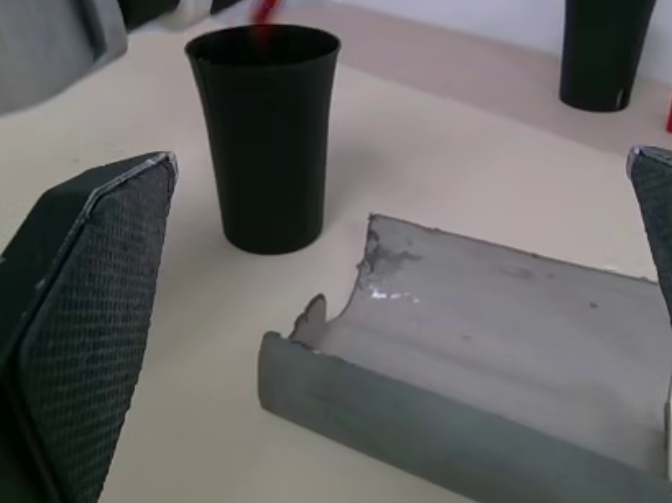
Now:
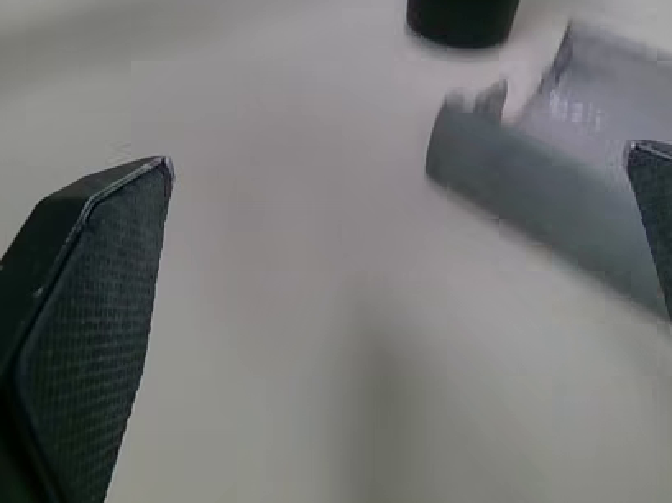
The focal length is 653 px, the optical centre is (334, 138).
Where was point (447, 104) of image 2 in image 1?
[265, 340]
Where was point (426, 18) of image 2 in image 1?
[240, 230]
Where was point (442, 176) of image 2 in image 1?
[276, 409]
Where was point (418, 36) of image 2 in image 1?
[239, 250]
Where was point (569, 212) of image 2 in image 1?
[399, 425]
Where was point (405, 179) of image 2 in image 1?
[242, 419]
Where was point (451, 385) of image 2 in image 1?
out of view
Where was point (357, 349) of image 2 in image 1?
out of view
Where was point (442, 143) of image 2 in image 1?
[270, 377]
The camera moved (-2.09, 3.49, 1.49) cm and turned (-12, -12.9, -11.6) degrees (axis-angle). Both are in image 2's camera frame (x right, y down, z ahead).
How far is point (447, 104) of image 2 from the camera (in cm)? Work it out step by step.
Match in image 1: (265, 340)
Lens distortion: small
Corrected for the turn = (265, 340) rotated by (12, 12.9, 11.6) degrees = (388, 195)
Parallax in y = 195 - 104 = 91 px
Pixels from centre = 195 - 138 = 57 px
Depth = (focal length * move down - pixels from centre * move ahead) / parallax = (653 * 3.49 - 57 * 1.49) / 91 = (2278.97 - 84.93) / 91 = 2194.04 / 91 = 24.1 cm
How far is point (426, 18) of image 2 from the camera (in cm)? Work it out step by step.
Match in image 1: (240, 230)
Lens distortion: small
Corrected for the turn = (240, 230) rotated by (12, 12.9, 11.6) degrees = (385, 87)
Parallax in y = 87 - 18 = 69 px
Pixels from centre = 87 - 138 = -51 px
Depth = (focal length * move down - pixels from centre * move ahead) / parallax = (653 * 3.49 - (-51) * 1.49) / 69 = (2278.97 - (-75.99)) / 69 = 2354.96 / 69 = 34.1 cm
